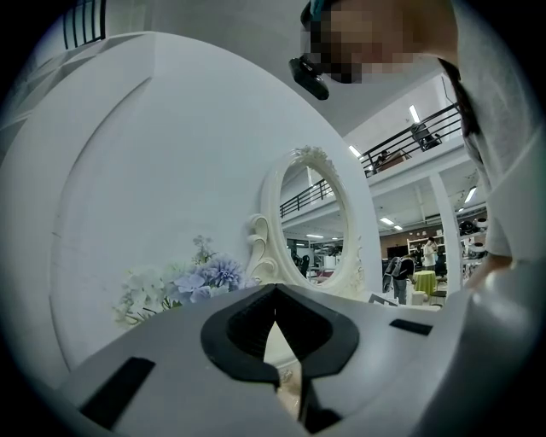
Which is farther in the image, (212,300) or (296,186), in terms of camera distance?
(296,186)

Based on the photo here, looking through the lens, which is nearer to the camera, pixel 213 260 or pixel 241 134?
pixel 213 260

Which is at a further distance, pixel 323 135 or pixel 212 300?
pixel 323 135

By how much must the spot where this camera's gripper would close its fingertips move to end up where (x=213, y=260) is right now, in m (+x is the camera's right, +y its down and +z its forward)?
(-0.092, 0.007, 0.064)

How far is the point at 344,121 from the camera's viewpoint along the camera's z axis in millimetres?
3142

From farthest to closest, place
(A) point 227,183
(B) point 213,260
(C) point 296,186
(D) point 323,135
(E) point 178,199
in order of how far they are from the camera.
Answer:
(D) point 323,135, (C) point 296,186, (A) point 227,183, (E) point 178,199, (B) point 213,260

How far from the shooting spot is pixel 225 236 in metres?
0.347

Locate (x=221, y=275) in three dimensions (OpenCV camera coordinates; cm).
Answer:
(-7.0, 7.8, 16.5)

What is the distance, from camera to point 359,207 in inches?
31.30

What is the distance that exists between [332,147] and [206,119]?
801 millimetres

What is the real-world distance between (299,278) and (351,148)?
4.308ft

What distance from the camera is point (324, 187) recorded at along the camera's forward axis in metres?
0.680

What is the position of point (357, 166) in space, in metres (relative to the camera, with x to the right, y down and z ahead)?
(0.791, -0.498, 1.006)

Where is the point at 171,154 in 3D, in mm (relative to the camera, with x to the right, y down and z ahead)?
(-303, -199, 304)

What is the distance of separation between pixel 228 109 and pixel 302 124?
44.1 centimetres

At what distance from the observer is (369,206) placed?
37.51 inches

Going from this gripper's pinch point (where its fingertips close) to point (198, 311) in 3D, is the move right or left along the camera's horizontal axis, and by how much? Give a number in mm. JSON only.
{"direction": "left", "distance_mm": 50}

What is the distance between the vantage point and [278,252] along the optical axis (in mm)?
395

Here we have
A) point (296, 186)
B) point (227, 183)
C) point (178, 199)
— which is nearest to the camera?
point (178, 199)

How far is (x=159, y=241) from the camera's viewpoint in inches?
10.26

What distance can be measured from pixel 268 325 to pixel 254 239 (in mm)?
291

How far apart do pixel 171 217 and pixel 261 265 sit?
0.285 meters

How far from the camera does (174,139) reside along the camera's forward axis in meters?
0.313

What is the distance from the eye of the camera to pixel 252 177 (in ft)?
1.373

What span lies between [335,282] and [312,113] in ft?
3.717

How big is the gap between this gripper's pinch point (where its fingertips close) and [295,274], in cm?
33.6

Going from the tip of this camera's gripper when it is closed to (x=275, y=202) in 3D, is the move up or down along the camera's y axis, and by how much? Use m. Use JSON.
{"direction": "up", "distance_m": 0.110}
